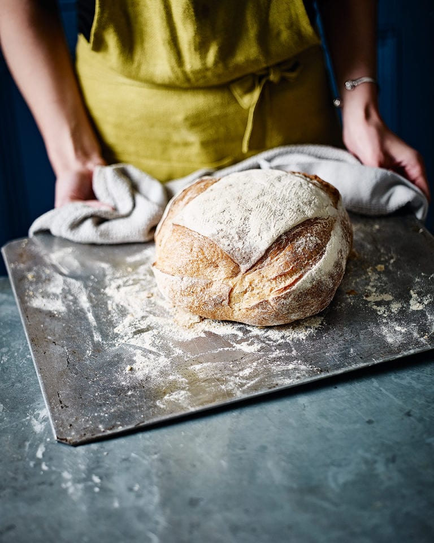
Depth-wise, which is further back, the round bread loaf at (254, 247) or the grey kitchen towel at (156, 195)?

grey kitchen towel

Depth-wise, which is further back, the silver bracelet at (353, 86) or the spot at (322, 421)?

silver bracelet at (353, 86)

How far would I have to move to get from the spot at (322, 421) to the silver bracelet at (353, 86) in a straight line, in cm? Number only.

56.4

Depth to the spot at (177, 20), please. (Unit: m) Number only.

1.068

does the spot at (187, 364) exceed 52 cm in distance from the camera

yes

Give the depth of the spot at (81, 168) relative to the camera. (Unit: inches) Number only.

46.4

